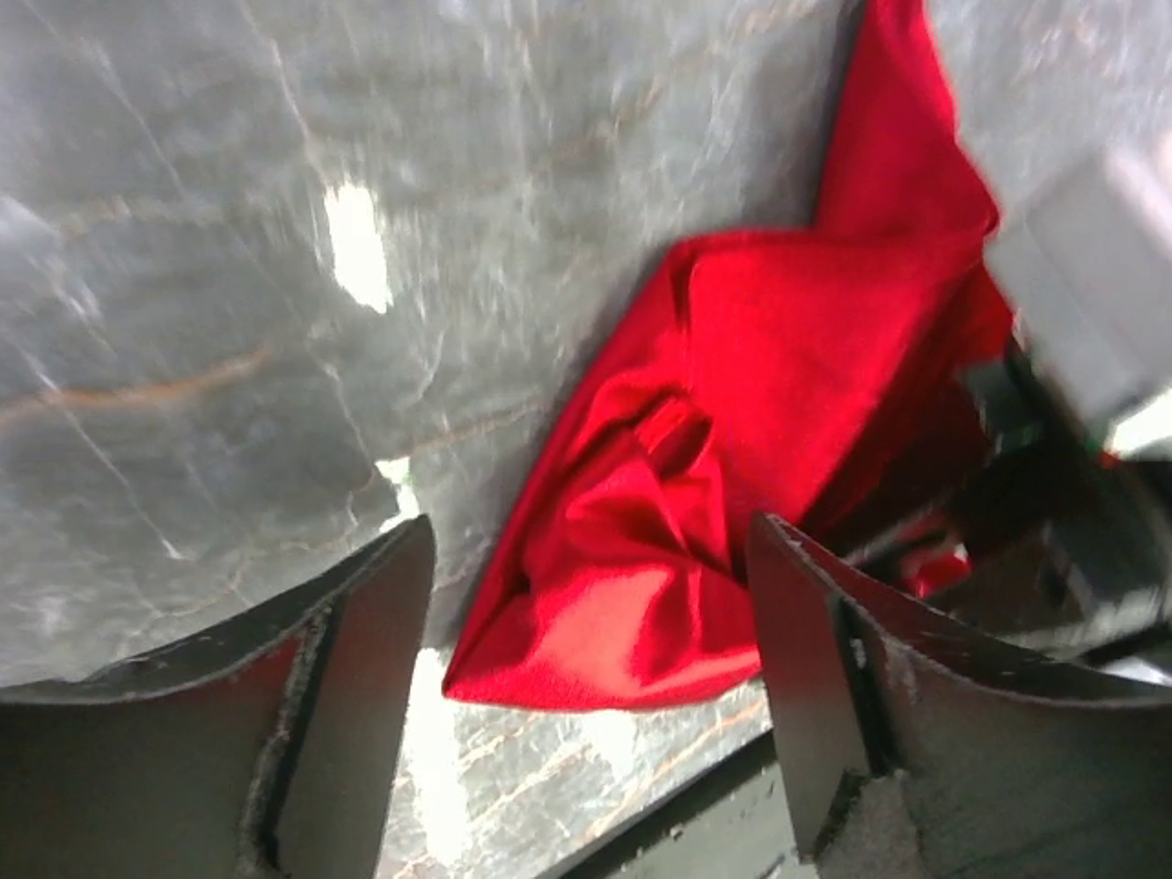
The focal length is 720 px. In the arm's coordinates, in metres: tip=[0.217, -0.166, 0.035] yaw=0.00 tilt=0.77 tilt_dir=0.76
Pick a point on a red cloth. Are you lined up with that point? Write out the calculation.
Red cloth: pixel (779, 370)
Spot straight below the gripper: (519, 484)
Error right in the image ≈ 0.073 m
Error up in the image ≈ 0.018 m
Image right, in the arm's axes = (cos(yaw), sin(yaw)) = (cos(0.00), sin(0.00)) = (1.000, 0.000)
Image up, in the arm's axes = (-sin(yaw), cos(yaw)) = (0.000, 1.000)
Move = error right × image right + error up × image up = 0.073 × (1.000, 0.000) + 0.018 × (0.000, 1.000) = (0.073, 0.018) m
Target = tip + move = (0.217, -0.166) + (0.073, 0.018) = (0.290, -0.148) m
Distance to move = √(0.073² + 0.018²) = 0.075 m
Lined up (within 0.02 m)? 0.075 ≥ 0.02, so no
